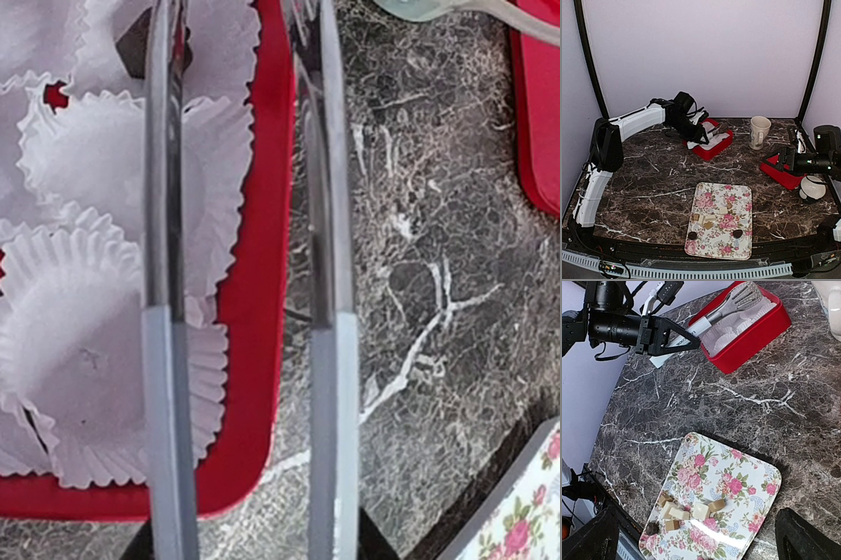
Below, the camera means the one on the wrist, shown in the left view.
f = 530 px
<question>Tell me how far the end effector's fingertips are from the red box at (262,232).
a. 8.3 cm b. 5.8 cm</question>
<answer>a. 8.3 cm</answer>
